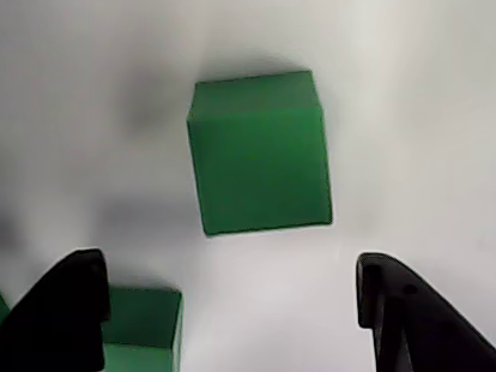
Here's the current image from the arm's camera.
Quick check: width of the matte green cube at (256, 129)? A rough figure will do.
2 centimeters
